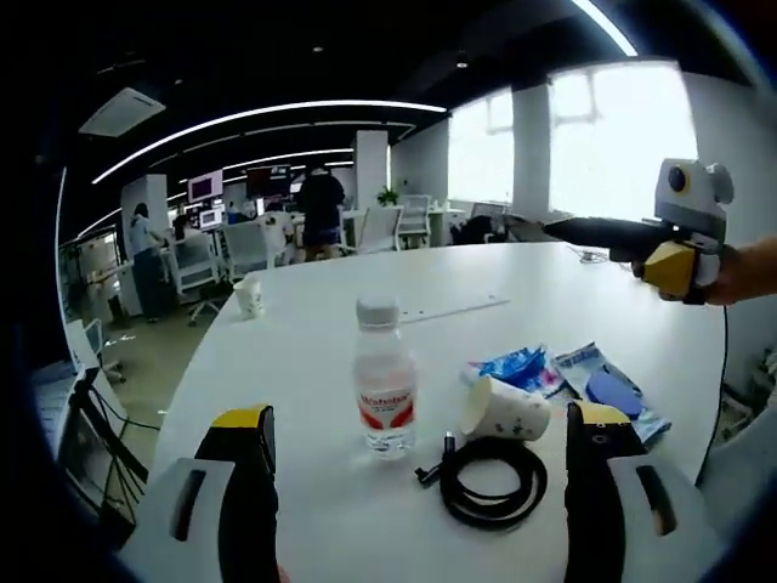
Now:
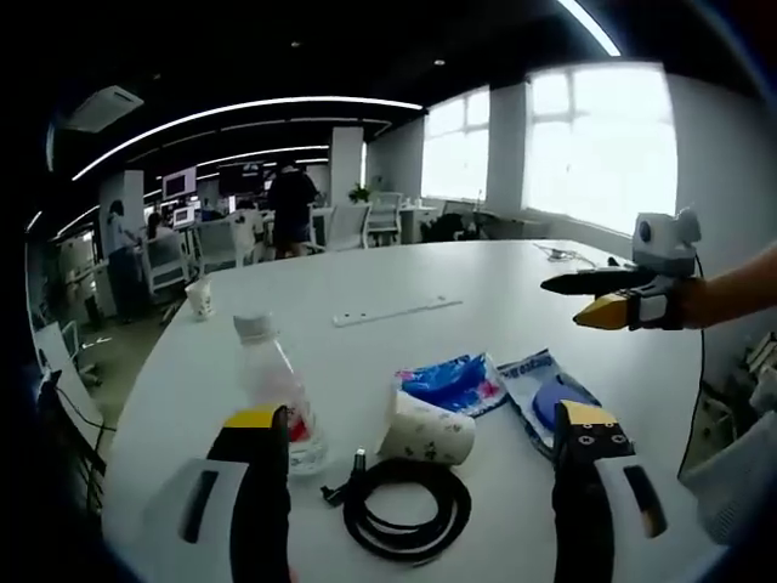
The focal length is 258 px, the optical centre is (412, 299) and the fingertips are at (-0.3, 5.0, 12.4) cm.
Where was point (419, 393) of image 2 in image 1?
[499, 378]
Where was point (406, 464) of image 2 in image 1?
[491, 442]
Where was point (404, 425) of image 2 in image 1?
[497, 404]
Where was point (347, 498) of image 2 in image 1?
[443, 476]
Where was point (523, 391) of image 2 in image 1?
[577, 379]
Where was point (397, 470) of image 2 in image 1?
[482, 449]
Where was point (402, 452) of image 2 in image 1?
[493, 430]
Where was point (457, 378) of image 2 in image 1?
[523, 367]
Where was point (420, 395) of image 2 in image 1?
[501, 379]
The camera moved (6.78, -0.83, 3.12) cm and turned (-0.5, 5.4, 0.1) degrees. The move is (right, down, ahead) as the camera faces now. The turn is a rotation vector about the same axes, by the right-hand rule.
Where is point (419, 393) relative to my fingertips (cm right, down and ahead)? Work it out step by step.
Same point in image 1: (499, 378)
Lens distortion: too large to triangulate
Depth by eye ≈ 29.0 cm
Right of the camera ≈ 0.9 cm
Down from the camera ≈ 11.1 cm
From the fingertips = (right, down, depth) − fingertips = (0.9, 11.1, 29.0) − (-0.3, 5.0, 12.4) = (1.2, 6.1, 16.6) cm
Between the fingers? no
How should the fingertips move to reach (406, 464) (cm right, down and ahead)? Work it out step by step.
Same point in image 1: (491, 442)
Lens distortion: too large to triangulate
Depth by eye ≈ 21.6 cm
Right of the camera ≈ -0.6 cm
Down from the camera ≈ 16.2 cm
From the fingertips = (right, down, depth) − fingertips = (-0.6, 16.2, 21.6) − (-0.3, 5.0, 12.4) = (-0.3, 11.2, 9.2) cm
Between the fingers? no
